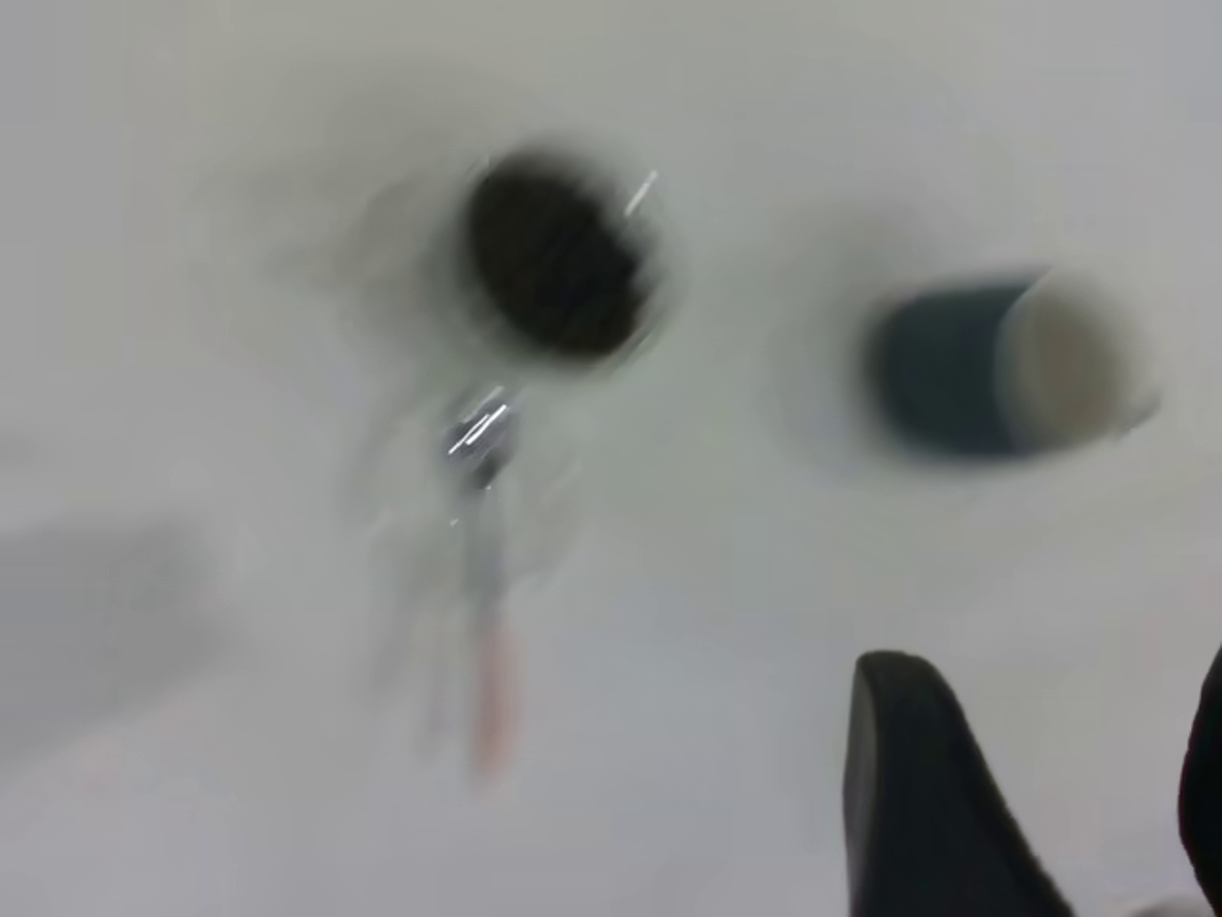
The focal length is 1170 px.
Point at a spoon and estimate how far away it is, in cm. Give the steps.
Location: (482, 438)
Edges: (478, 770), (481, 396)
Apparent size = √((481 − 478)² + (770 − 396)²) = 374 px
Real size ≈ 14.9 cm
Depth = focal length × real size / apparent size = 1170 × 14.9 / 374 = 46.6 cm
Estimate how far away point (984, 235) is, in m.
0.611
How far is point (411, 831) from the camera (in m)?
0.450
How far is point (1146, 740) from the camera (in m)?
0.626
